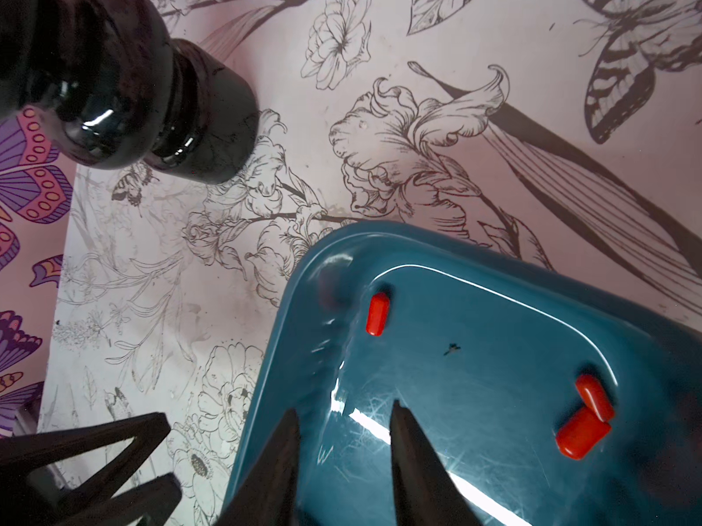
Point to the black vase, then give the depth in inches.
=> column 151, row 113, 6.7 inches
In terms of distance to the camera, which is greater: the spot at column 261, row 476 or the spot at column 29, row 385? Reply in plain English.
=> Of the two, the spot at column 261, row 476 and the spot at column 29, row 385, the farther is the spot at column 29, row 385.
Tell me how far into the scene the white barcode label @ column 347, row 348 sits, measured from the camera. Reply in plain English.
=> I can't see the white barcode label here.
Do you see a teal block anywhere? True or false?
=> False
